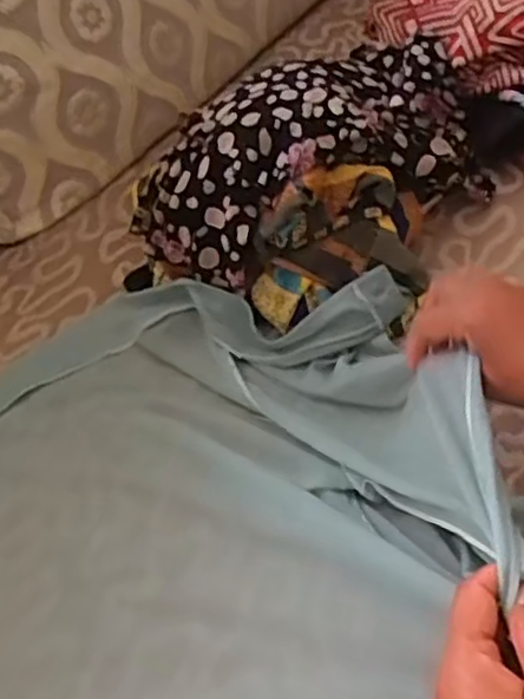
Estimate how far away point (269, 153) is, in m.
0.590
